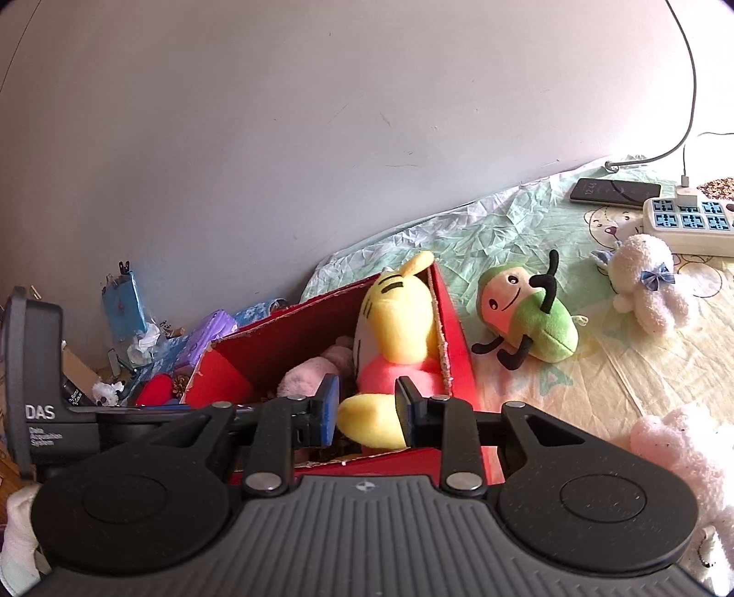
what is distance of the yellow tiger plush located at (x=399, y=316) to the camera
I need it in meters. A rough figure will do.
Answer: 0.22 m.
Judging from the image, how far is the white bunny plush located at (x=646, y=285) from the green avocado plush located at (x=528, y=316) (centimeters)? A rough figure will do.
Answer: 14 cm.
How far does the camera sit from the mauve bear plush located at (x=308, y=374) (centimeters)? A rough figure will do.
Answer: 23 cm.
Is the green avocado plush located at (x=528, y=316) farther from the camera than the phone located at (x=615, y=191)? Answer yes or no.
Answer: No.
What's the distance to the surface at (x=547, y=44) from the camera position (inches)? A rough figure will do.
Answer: 16 in.
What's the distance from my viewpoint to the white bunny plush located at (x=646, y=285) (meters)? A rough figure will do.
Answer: 0.26 m.
